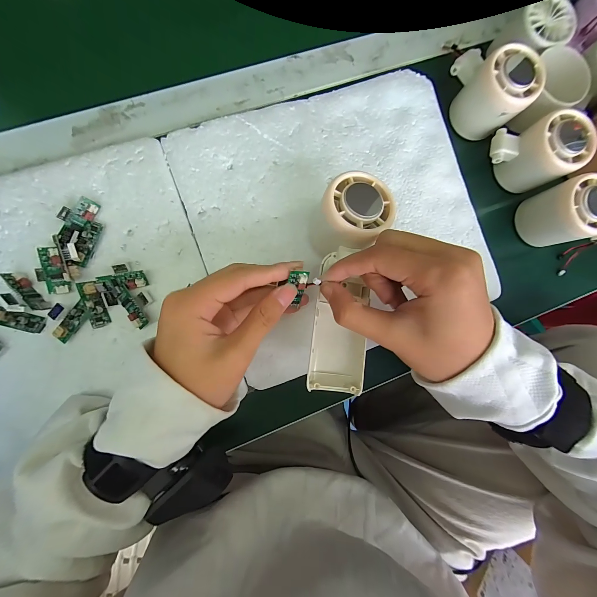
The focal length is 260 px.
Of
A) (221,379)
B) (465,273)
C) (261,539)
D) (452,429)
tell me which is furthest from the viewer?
(452,429)

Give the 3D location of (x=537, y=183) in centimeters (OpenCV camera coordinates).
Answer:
(23.4, -11.3, 26.0)

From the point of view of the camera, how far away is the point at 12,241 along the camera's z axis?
0.222 meters

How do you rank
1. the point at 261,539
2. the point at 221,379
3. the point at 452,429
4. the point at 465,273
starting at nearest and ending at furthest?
the point at 465,273 < the point at 221,379 < the point at 261,539 < the point at 452,429

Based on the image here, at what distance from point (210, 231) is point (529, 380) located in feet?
0.859

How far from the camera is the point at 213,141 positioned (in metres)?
0.242

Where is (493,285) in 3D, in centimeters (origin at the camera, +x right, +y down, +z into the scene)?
(20.3, -1.4, 27.5)

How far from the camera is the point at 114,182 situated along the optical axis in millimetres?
231

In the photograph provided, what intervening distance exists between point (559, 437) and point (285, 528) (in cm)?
24.8

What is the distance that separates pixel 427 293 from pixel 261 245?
0.491 feet

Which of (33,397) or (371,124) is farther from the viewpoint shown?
(371,124)

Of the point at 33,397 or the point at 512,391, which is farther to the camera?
the point at 33,397

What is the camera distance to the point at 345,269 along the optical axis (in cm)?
18.0

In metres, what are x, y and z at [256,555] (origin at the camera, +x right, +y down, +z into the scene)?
(-0.036, 0.220, 0.226)

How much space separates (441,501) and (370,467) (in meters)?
0.087

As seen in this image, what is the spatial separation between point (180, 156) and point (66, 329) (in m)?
0.176

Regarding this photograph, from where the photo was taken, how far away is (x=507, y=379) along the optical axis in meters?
0.162

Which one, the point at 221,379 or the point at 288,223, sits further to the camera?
the point at 288,223

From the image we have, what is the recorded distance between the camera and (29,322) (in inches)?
8.45

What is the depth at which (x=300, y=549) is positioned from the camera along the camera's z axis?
242mm

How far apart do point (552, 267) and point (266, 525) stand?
39.9cm

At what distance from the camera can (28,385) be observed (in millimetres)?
220

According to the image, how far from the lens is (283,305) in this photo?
0.646 feet
